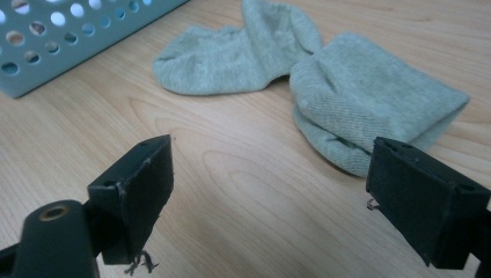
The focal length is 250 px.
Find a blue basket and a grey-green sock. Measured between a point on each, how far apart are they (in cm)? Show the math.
Blue basket: pixel (55, 31), depth ≈ 18.2 cm
Grey-green sock: pixel (226, 60), depth ≈ 19.1 cm
Offset across the image ≈ 12.6 cm
Depth offset = 19.1 - 18.2 = 0.9 cm
Distance = sqrt(offset across the image^2 + depth offset^2) = sqrt(12.6^2 + 0.9^2) = 12.6 cm
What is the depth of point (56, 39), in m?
0.19
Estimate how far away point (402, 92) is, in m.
0.13
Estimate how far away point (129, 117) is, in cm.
17.1
